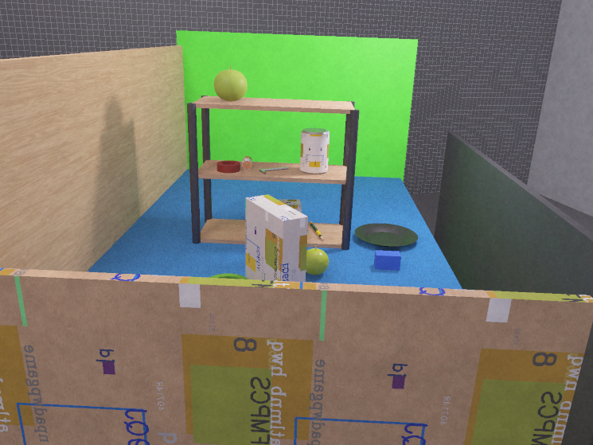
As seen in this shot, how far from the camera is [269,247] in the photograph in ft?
3.402

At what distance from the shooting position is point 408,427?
71.6cm

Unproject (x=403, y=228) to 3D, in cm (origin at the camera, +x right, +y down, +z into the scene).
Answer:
(30.7, 1.6, 148.3)

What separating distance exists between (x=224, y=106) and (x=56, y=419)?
77.8cm

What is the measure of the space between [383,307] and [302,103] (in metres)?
0.781

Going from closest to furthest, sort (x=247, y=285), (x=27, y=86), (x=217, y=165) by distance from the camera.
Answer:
(x=247, y=285), (x=27, y=86), (x=217, y=165)

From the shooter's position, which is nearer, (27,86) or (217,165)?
(27,86)

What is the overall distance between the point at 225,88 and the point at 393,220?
65.4 centimetres

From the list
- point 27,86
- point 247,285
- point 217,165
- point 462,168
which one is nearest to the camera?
point 247,285

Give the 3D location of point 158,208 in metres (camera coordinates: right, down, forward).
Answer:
(-0.430, -0.042, 1.619)

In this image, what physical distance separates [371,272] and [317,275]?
13.3 cm

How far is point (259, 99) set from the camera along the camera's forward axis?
137.5 centimetres

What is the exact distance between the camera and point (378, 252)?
49.33 inches

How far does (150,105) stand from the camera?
1595 millimetres

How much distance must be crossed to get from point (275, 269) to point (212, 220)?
0.522 meters

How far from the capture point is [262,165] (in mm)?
1413

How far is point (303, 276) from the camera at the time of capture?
1039mm

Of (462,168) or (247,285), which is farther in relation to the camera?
(462,168)

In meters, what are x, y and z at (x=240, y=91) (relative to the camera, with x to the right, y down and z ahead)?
(-0.138, -0.324, 1.281)

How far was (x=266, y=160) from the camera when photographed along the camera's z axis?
2064 millimetres

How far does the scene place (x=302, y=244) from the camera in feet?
3.321

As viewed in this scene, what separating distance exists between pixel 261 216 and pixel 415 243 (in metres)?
0.549
